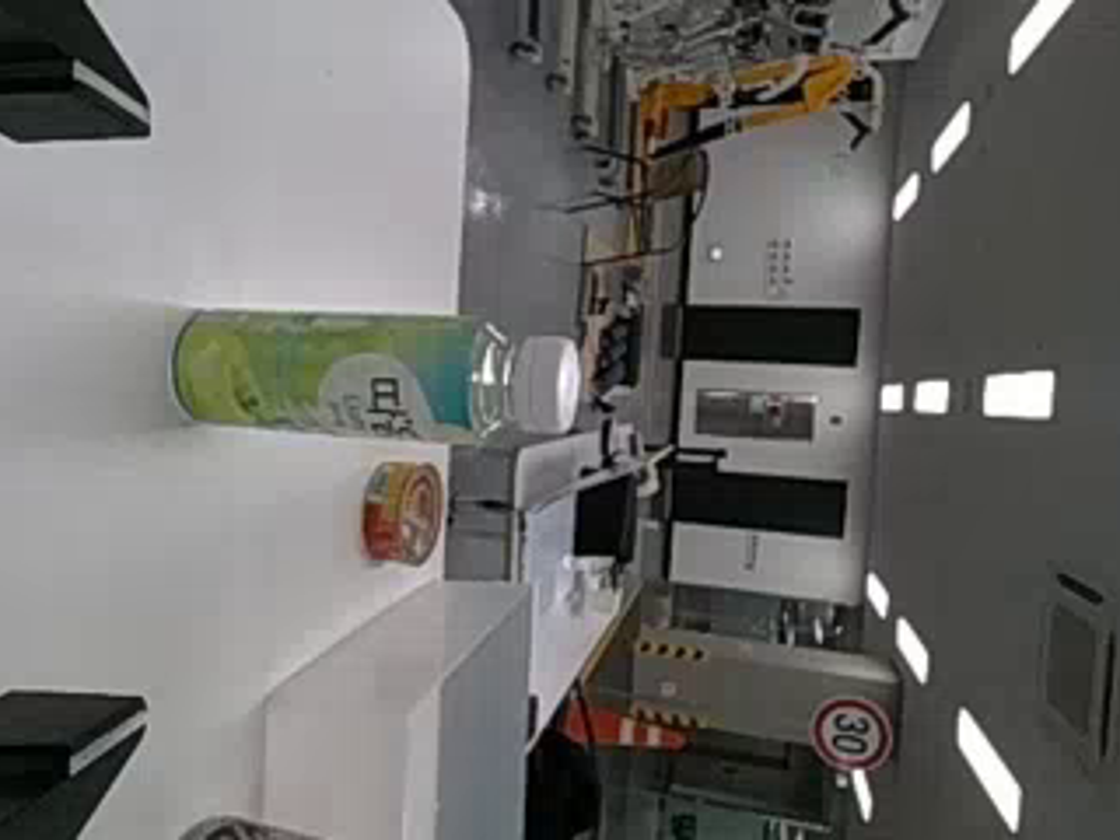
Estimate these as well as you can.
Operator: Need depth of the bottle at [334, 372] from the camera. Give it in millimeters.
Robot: Approx. 315 mm.
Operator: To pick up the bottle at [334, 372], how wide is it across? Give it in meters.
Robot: Approx. 0.050 m.
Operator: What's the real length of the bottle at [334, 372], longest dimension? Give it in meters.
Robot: Approx. 0.181 m.
